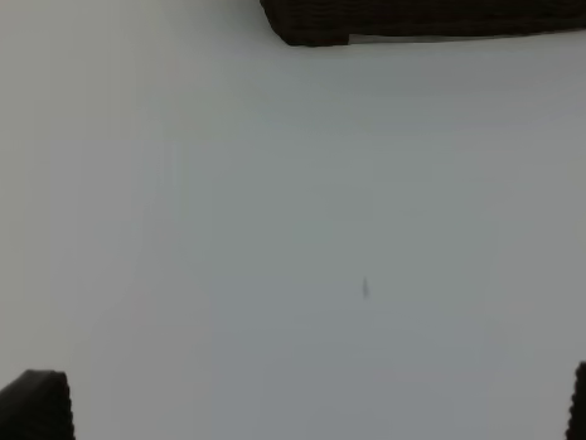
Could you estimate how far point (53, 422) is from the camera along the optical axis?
0.114 meters

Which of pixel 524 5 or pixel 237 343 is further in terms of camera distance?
pixel 524 5

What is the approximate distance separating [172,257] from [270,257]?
5.3 cm

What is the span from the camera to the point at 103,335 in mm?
387

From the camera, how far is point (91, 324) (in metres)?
0.390

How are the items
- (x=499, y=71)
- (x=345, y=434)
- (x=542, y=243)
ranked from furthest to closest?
(x=499, y=71) > (x=542, y=243) > (x=345, y=434)

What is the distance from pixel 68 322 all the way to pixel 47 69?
191 millimetres

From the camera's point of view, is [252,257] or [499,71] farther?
[499,71]

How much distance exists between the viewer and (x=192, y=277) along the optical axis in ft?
1.335

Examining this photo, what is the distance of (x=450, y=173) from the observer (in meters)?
0.448

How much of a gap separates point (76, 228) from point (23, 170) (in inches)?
2.21

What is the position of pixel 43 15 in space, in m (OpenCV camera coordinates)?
(-0.173, -0.142, 0.533)

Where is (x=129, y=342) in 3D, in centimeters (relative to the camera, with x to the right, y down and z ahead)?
(-8.2, 6.1, 38.5)

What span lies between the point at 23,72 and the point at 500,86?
308mm

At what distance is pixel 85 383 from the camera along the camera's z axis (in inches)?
14.64

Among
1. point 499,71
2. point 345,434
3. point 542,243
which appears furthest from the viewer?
point 499,71

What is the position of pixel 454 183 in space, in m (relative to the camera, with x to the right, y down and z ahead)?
(0.094, -0.021, 0.444)

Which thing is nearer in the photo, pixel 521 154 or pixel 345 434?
pixel 345 434

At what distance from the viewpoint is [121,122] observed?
473 millimetres

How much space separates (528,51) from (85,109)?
291mm

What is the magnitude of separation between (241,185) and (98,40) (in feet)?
0.527

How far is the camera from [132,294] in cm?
40.1

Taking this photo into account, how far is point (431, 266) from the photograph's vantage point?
1.347 ft
